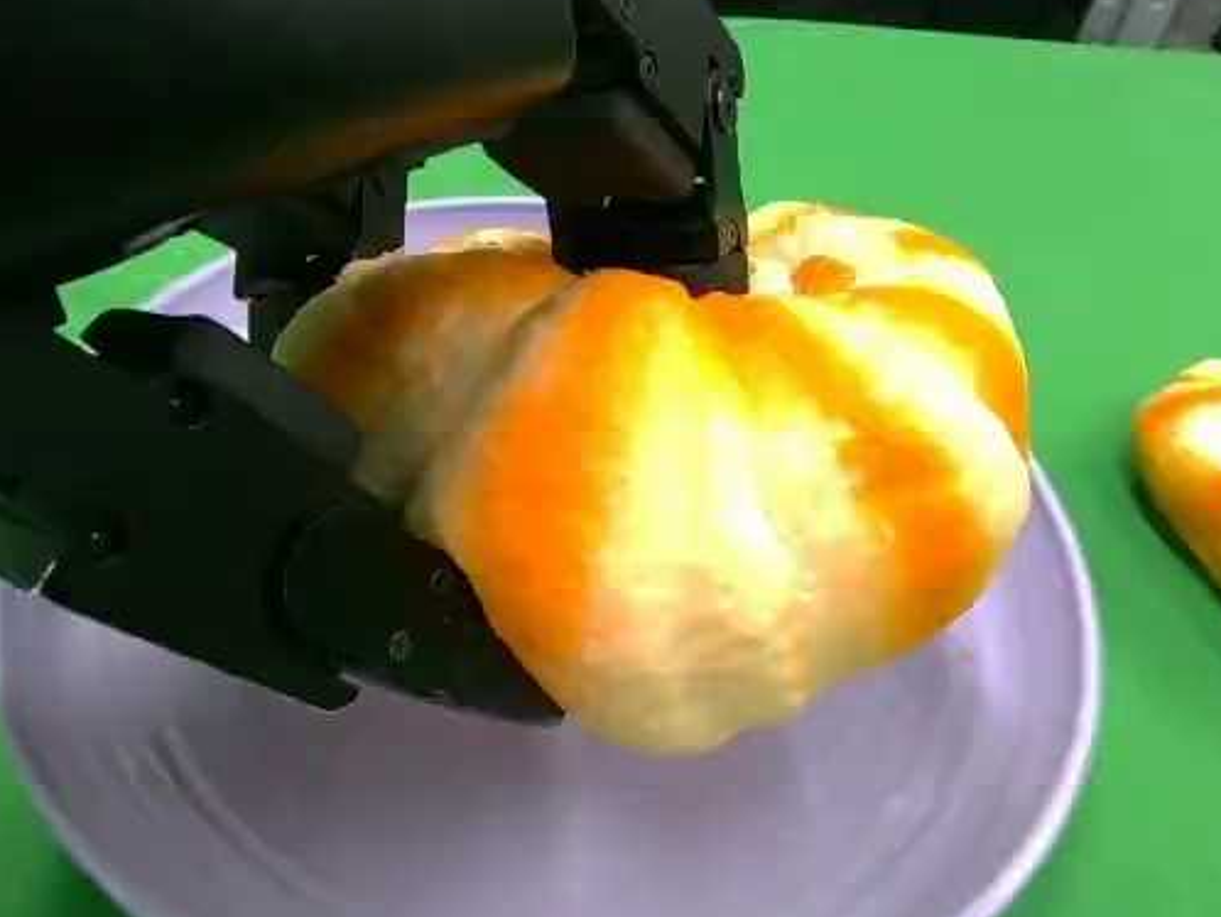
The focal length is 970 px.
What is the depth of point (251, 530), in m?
0.09
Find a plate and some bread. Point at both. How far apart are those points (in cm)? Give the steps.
Plate: pixel (827, 847), depth: about 15.0 cm
Bread: pixel (741, 476), depth: about 10.7 cm
Offset in the image plane: about 6.7 cm
Depth offset = 15.0 - 10.7 = 4.3 cm
Straight-line distance = sqrt(offset in the image plane^2 + depth offset^2) = sqrt(6.7^2 + 4.3^2) = 8.0 cm
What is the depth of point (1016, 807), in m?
0.15
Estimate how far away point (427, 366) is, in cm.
11.9
